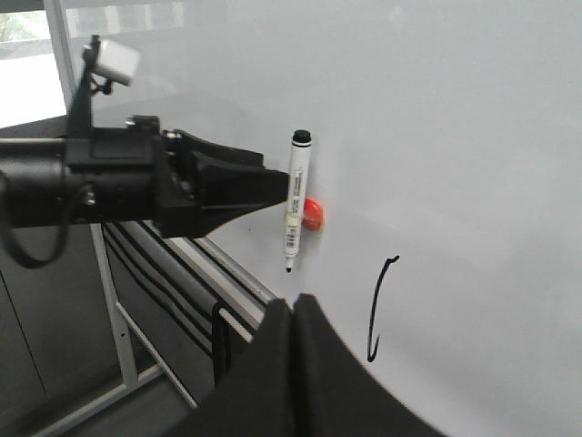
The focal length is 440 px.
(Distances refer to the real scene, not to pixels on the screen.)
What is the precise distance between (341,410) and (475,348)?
26.6 cm

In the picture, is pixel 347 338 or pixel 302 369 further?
pixel 347 338

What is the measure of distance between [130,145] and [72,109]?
40mm

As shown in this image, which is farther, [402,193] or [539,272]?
[402,193]

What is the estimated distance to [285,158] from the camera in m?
0.386

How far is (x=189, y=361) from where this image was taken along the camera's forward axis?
2.471 ft

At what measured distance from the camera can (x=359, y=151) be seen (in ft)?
1.051

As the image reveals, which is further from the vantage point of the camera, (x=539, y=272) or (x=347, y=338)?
(x=347, y=338)

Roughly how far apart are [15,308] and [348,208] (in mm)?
873

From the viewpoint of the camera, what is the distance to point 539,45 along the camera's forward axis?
0.214 metres

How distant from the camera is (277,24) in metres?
0.343

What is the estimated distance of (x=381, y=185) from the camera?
0.315 m

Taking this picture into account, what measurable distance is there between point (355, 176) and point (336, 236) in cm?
6.2

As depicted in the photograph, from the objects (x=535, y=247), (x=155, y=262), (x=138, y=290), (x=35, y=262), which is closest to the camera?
(x=535, y=247)

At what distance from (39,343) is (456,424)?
97.1 cm

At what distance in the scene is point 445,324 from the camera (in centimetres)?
31.2

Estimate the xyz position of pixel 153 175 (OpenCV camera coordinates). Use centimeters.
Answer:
(-9.2, -2.2, 28.9)

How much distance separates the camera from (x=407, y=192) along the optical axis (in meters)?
0.300

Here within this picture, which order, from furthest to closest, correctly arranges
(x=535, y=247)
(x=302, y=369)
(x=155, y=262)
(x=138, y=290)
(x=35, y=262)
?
(x=138, y=290) → (x=155, y=262) → (x=35, y=262) → (x=535, y=247) → (x=302, y=369)

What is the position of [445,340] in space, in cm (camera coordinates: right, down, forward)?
(10.6, 9.2, 31.6)

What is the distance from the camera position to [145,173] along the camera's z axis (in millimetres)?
290

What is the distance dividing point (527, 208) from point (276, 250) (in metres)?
0.252

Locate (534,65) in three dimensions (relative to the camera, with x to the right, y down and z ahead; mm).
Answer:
(117, -70, 219)
